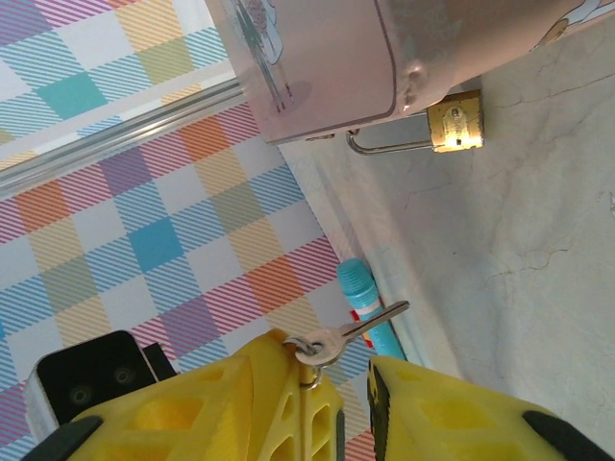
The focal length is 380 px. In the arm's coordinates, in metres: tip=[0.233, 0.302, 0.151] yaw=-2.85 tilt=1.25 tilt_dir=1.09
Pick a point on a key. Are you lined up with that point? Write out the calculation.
Key: at (330, 341)
Spot straight below the gripper: right of the picture
Gap right in the picture ≈ -0.005 m
Gap up in the picture ≈ -0.007 m
Picture right, in the arm's axes = (cos(yaw), sin(yaw)) = (cos(-2.85), sin(-2.85)) = (-0.958, -0.287)
Picture up, in the arm's axes = (-sin(yaw), cos(yaw)) = (0.287, -0.958)
Move = gap right × picture right + gap up × picture up = -0.005 × (-0.958, -0.287) + (-0.007) × (0.287, -0.958) = (0.003, 0.008) m
Goal = tip + move = (0.233, 0.302) + (0.003, 0.008) = (0.236, 0.310) m
Distance to move = √(0.003² + 0.008²) = 0.009 m
Lined up (within 0.02 m)? 0.009 < 0.02, so yes
